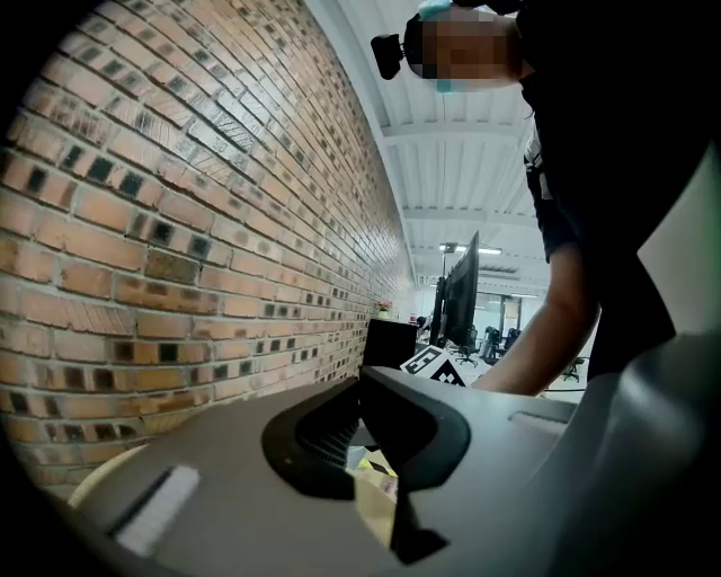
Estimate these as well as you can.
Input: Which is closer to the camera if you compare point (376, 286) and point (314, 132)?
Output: Point (314, 132) sits closer.
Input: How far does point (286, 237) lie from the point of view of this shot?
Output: Maybe 0.55 m.
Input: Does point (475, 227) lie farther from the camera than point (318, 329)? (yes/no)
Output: yes
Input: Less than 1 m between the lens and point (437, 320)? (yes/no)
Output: no
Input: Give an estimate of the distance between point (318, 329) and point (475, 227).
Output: Looks like 3.60 m.
